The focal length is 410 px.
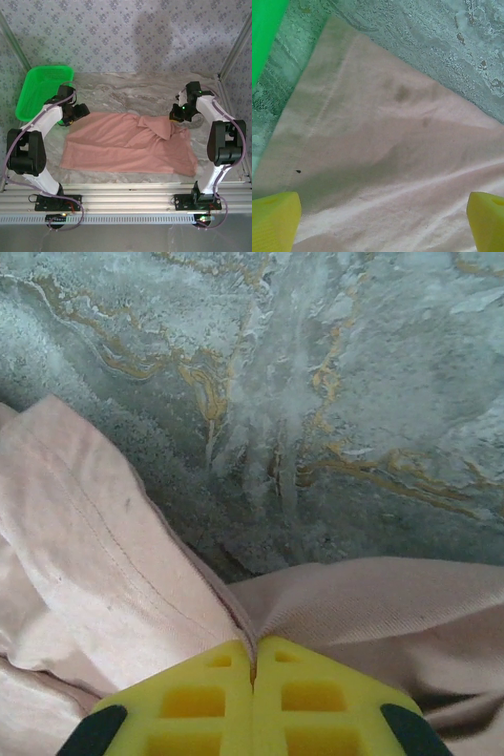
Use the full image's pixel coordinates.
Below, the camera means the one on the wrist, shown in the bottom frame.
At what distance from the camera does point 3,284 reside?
0.690ft

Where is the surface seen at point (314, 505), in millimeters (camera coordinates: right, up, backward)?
(25, -1, -165)

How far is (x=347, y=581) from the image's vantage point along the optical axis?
4.81 inches

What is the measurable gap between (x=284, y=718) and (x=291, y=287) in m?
0.140

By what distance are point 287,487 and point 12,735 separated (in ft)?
1.063

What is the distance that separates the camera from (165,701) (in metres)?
0.069

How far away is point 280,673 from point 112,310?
0.576ft

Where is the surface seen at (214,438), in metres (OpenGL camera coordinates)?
(-0.016, 0.028, -0.177)

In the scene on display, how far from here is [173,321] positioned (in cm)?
17.2

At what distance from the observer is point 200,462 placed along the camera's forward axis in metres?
0.184

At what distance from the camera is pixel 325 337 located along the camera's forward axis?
0.146m

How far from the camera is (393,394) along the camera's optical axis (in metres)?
0.141

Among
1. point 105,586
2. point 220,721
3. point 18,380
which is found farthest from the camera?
point 18,380

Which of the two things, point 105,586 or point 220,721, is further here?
point 105,586

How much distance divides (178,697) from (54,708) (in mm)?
268

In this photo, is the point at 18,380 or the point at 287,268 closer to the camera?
the point at 287,268

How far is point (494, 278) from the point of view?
12.1 centimetres
